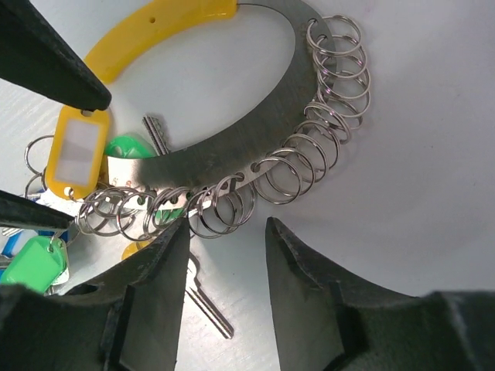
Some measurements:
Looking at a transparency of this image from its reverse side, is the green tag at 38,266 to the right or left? Right
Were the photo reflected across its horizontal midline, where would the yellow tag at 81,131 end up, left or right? Left
